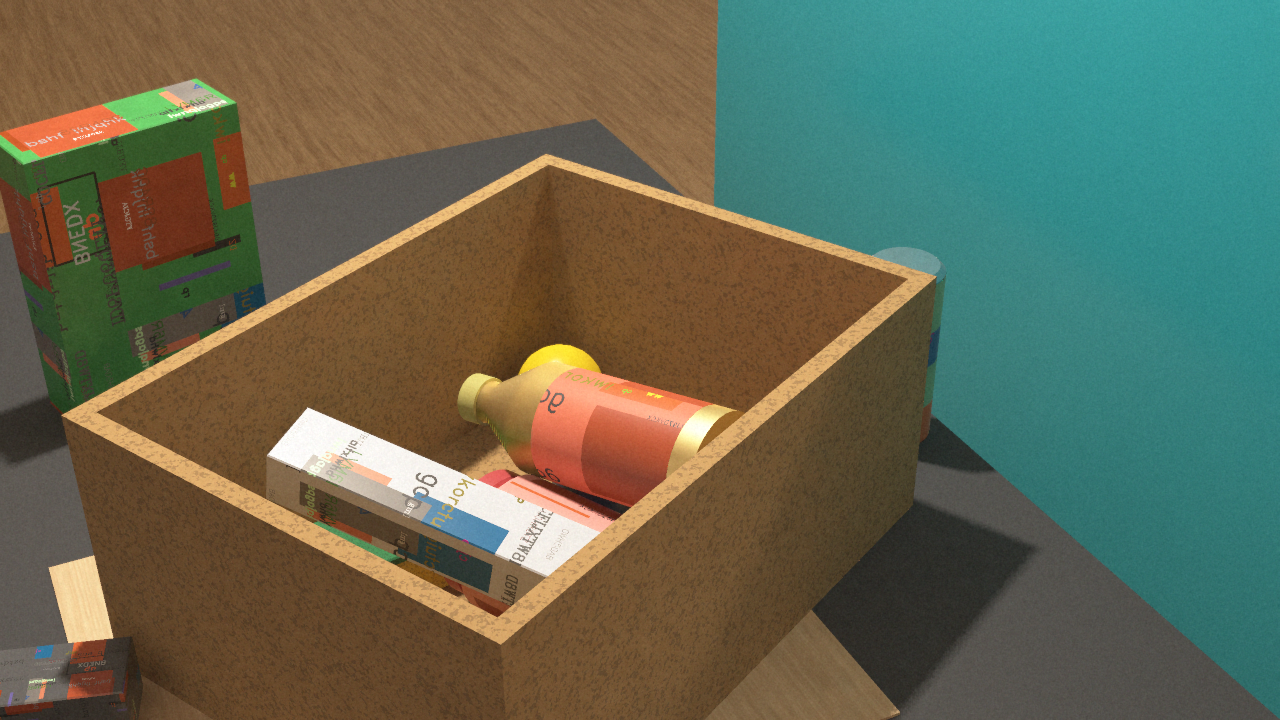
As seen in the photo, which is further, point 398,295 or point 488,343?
point 488,343

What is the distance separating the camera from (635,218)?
42.10 inches

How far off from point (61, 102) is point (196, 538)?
111.53 inches

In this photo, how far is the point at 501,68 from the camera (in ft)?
11.596

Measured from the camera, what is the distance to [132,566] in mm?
864

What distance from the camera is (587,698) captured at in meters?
0.765

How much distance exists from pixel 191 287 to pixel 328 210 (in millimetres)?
306

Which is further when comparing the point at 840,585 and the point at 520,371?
the point at 520,371

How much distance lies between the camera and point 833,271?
989mm

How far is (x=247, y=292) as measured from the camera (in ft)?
3.814

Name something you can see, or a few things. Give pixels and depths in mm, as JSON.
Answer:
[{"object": "box", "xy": [419, 508], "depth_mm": 841}]

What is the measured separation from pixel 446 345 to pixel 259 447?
0.535 feet

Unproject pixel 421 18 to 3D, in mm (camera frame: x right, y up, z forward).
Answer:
(-517, 808, 3806)

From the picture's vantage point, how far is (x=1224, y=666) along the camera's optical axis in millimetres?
1135

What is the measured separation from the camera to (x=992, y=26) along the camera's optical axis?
1207 mm

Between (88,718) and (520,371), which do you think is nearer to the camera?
(88,718)

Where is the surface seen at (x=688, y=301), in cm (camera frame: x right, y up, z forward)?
(3.2, 3.9, 107.3)

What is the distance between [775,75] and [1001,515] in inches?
24.49
